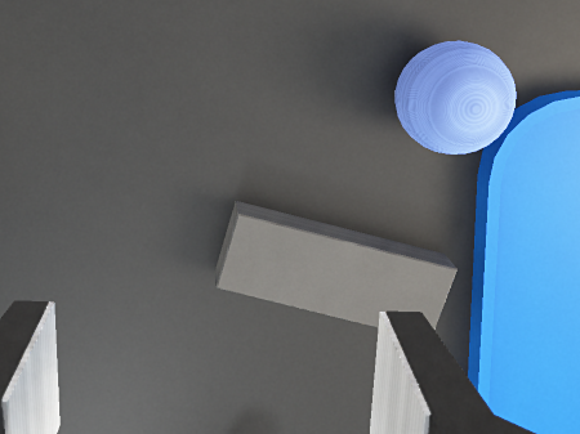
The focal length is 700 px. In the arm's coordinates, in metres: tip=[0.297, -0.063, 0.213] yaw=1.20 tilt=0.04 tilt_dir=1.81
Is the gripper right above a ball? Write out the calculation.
Ball: at (455, 97)
Going straight down, the gripper lands at: (203, 126)
Offset right in the picture ≈ 0.082 m
Offset up in the picture ≈ 0.019 m
Picture right, in the arm's axes = (cos(yaw), sin(yaw)) = (cos(1.20), sin(1.20)) = (0.362, 0.932)
Picture up, in the arm's axes = (-sin(yaw), cos(yaw)) = (-0.932, 0.362)
Move = offset right × picture right + offset up × picture up = 0.082 × (0.362, 0.932) + 0.019 × (-0.932, 0.362) = (0.012, 0.083) m
New position = tip + move = (0.297, -0.063) + (0.012, 0.083) = (0.309, 0.020) m
Distance to move = √(0.012² + 0.083²) = 0.084 m
Lined up (within 0.02 m)? 0.084 ≥ 0.02, so no
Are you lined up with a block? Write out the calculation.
Block: at (329, 268)
Going straight down, the gripper lands at: (203, 126)
Offset right in the picture ≈ 0.048 m
Offset up in the picture ≈ -0.051 m
Picture right, in the arm's axes = (cos(yaw), sin(yaw)) = (cos(1.20), sin(1.20)) = (0.362, 0.932)
Picture up, in the arm's axes = (-sin(yaw), cos(yaw)) = (-0.932, 0.362)
Move = offset right × picture right + offset up × picture up = 0.048 × (0.362, 0.932) + (-0.051) × (-0.932, 0.362) = (0.065, 0.026) m
New position = tip + move = (0.297, -0.063) + (0.065, 0.026) = (0.362, -0.037) m
Distance to move = √(0.065² + 0.026²) = 0.070 m
Lined up (within 0.02 m)? 0.070 ≥ 0.02, so no
